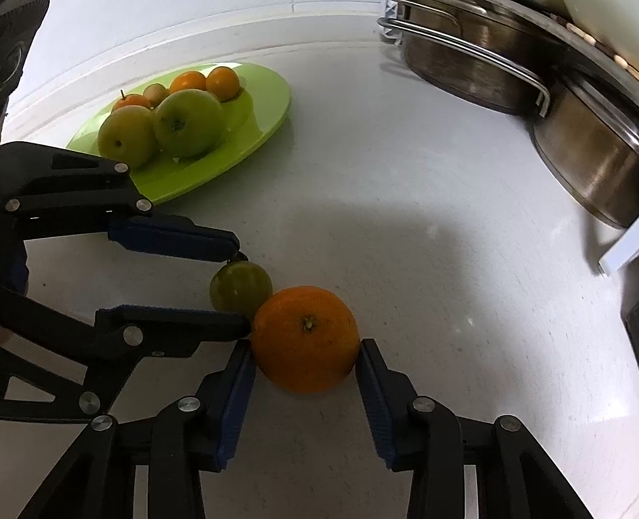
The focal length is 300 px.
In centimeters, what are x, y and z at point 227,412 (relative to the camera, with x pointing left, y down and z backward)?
(2.4, 4.1, -7.1)

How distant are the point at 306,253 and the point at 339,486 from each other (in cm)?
11.3

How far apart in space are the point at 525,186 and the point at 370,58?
9.53 inches

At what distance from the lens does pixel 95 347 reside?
0.069 meters

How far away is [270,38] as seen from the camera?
322 millimetres

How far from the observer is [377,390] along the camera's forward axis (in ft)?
0.270

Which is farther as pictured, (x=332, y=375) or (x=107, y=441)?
(x=332, y=375)

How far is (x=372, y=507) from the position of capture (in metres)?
0.091

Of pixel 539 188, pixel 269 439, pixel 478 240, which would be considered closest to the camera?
pixel 269 439

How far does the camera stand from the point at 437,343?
0.430 ft

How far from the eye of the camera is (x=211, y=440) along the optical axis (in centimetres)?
6.3

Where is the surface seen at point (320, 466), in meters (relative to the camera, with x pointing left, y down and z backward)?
(-0.001, 0.083, -0.102)

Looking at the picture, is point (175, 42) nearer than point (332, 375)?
No

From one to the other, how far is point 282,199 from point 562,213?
0.214m

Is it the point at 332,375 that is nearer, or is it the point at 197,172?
the point at 332,375

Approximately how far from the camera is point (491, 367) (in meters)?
0.123

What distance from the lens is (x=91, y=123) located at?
21.9 cm

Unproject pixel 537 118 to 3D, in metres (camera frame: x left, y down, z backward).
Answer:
(-0.212, -0.137, -0.214)

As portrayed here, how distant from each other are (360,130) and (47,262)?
0.848ft

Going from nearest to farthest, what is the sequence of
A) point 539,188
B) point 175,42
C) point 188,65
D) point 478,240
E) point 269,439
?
point 269,439
point 478,240
point 539,188
point 175,42
point 188,65

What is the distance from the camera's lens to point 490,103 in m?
0.248

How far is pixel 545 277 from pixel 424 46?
0.250 meters

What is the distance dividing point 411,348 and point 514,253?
9.4 cm
